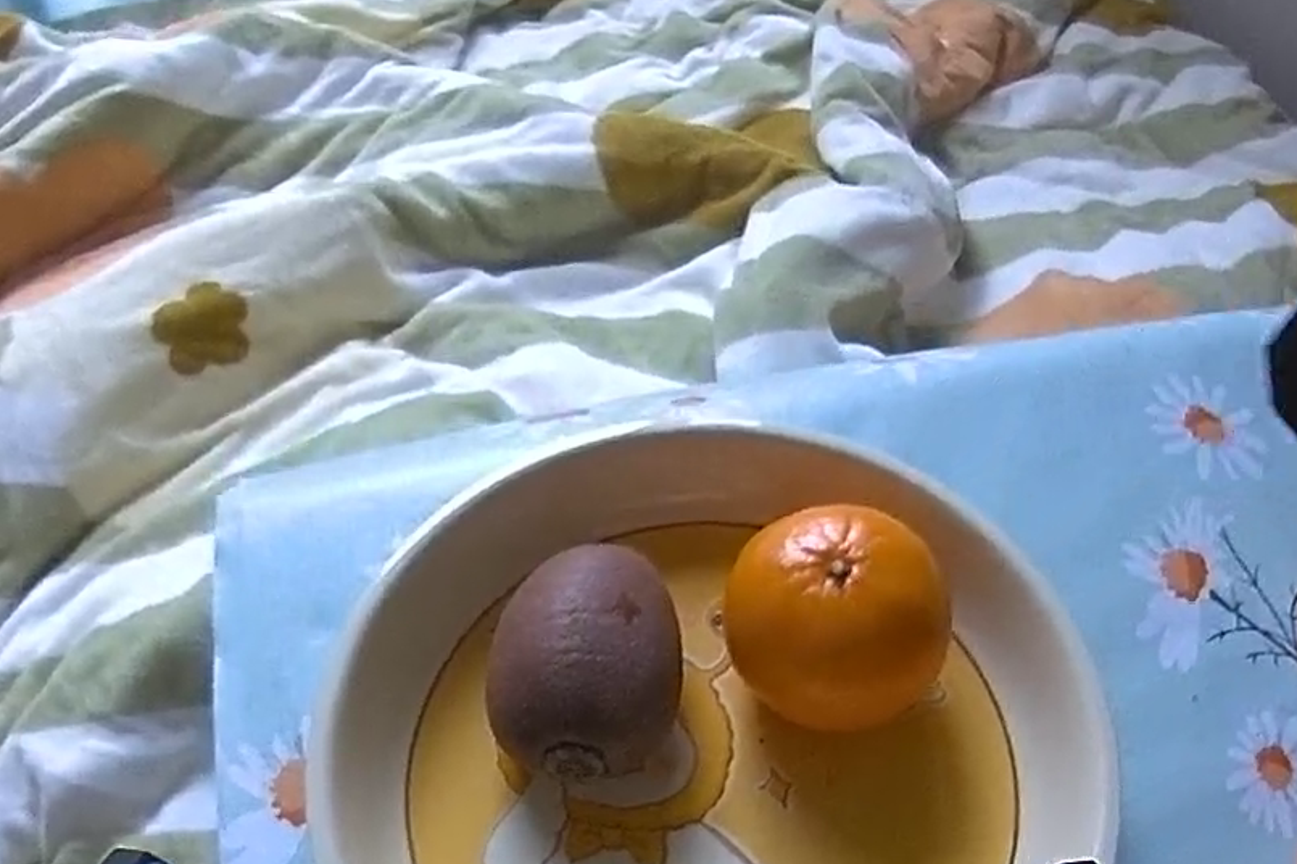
More than 10 centimeters wide: is that true of the brown kiwi?
[A] Yes
[B] No
=> [B]
With the gripper opened to 3 centimeters, will the big orange seen at (835, 600) fit between the fingers?
[A] Yes
[B] No
=> [B]
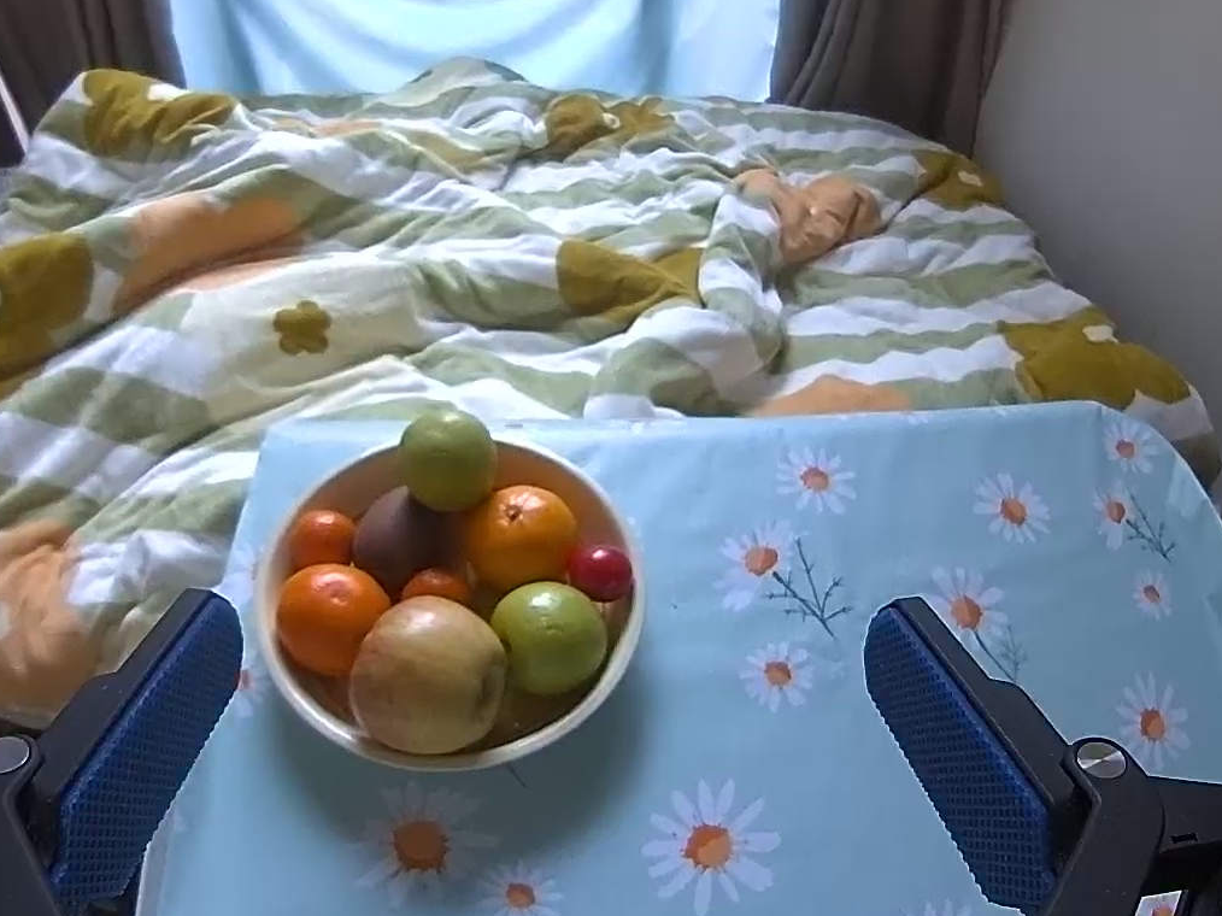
More than 3.1 centimeters wide: is that true of the smaller green fruit seen at (444, 445)?
[A] Yes
[B] No
=> [A]
